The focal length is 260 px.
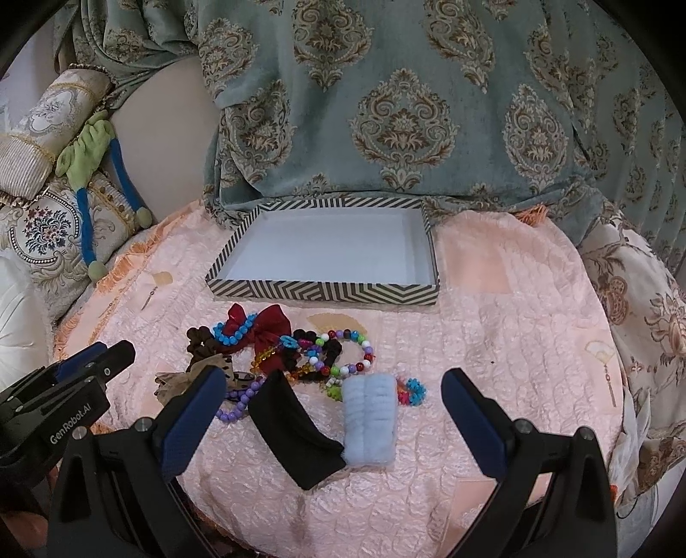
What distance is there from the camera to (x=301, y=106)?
0.422 meters

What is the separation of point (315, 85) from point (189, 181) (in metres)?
0.468

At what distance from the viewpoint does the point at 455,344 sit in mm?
270

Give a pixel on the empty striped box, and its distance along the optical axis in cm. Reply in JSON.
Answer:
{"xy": [240, 287], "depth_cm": 35.4}

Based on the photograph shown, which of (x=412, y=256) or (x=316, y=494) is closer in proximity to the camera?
(x=316, y=494)

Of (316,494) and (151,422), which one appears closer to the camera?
(151,422)

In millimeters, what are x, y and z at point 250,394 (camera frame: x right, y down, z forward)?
(-78, 98, 234)

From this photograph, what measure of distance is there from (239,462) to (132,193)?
910mm

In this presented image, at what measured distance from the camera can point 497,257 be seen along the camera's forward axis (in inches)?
14.31

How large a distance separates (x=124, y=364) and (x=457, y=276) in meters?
0.395

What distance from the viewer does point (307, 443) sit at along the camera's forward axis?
188mm

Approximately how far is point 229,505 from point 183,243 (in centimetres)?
51.4

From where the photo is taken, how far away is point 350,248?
416 millimetres

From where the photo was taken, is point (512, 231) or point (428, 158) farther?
point (428, 158)

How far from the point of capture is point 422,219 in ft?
1.370

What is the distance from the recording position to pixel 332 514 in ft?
0.539

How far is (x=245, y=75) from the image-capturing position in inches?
16.02

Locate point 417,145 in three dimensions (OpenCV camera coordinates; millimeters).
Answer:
(166, -284, 431)
